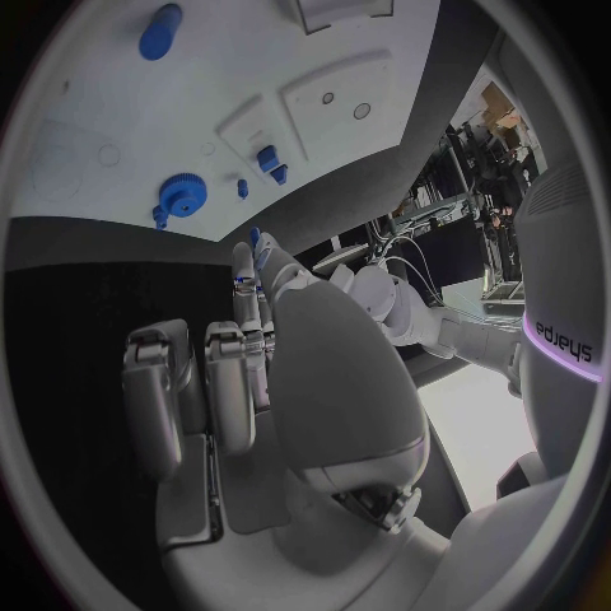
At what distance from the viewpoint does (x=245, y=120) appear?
4.76 inches

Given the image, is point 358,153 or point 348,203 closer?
point 358,153

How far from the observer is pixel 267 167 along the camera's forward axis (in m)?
0.17

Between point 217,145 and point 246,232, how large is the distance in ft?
0.76

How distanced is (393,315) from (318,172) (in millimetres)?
253

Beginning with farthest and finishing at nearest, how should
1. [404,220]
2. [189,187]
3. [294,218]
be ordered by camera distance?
[404,220] → [294,218] → [189,187]

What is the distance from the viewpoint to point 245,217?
29.7 cm

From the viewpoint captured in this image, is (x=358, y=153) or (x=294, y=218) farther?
(x=294, y=218)

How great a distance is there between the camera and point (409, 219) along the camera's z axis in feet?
3.10

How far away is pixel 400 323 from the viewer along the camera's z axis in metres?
0.30

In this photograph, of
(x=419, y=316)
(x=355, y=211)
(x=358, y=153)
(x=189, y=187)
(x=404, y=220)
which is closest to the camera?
(x=189, y=187)

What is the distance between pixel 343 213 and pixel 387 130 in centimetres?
28.8

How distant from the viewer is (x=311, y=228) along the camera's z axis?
502 millimetres

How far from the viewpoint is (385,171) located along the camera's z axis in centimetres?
30.3

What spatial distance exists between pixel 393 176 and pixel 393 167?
4.4 centimetres

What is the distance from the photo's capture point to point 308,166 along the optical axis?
0.743 ft

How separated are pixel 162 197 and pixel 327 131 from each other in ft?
0.68

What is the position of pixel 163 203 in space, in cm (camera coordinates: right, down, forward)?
(-16.1, -9.6, 14.7)

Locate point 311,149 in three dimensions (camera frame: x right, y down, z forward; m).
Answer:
(0.013, -0.167, 0.193)

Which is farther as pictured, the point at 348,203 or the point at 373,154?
the point at 348,203

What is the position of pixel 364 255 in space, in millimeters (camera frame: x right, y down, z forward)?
(761, -485, 1946)

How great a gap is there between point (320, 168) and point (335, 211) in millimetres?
213

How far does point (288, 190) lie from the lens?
272 mm
